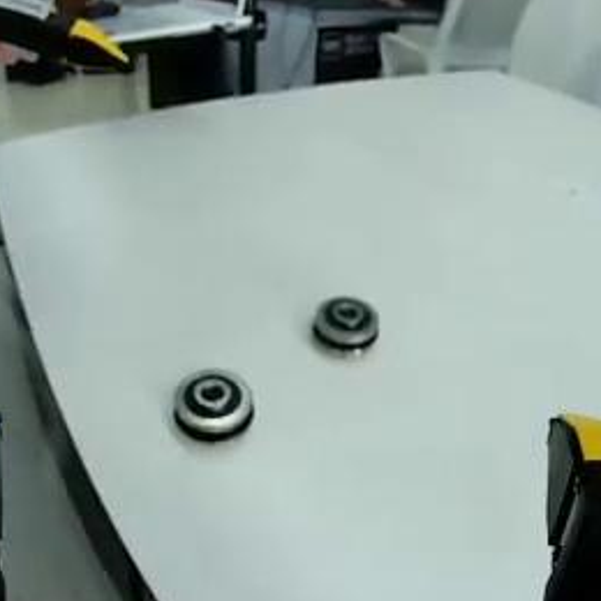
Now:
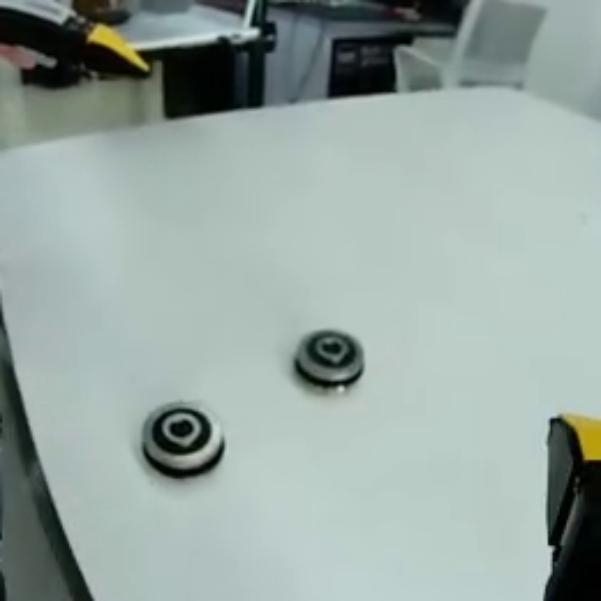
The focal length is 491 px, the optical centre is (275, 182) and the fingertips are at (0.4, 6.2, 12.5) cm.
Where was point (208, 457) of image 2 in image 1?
[239, 421]
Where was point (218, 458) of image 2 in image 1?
[248, 422]
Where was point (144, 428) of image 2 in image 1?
[175, 394]
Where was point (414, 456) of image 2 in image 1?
[431, 415]
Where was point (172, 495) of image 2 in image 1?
[204, 459]
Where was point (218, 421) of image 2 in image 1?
[246, 387]
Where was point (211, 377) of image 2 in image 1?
[232, 346]
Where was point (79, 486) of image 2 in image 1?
[111, 452]
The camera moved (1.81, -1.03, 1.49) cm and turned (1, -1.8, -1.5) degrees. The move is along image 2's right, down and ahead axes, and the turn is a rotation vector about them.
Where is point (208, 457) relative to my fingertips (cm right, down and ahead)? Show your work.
Match in image 1: (239, 421)
Lens distortion: too large to triangulate
Estimated depth: about 21.2 cm
Right of the camera: about -3.3 cm
Down from the camera: about 13.5 cm
Offset = (right, down, depth) - fingertips = (-3.3, 13.5, 21.2) - (0.4, 6.2, 12.5) = (-3.7, 7.3, 8.7) cm
Between the fingers? no
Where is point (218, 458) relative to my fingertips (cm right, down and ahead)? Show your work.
Match in image 1: (248, 422)
Lens distortion: too large to triangulate
Estimated depth: about 22.0 cm
Right of the camera: about -2.9 cm
Down from the camera: about 14.0 cm
Offset = (right, down, depth) - fingertips = (-2.9, 14.0, 22.0) - (0.4, 6.2, 12.5) = (-3.3, 7.8, 9.5) cm
Between the fingers? no
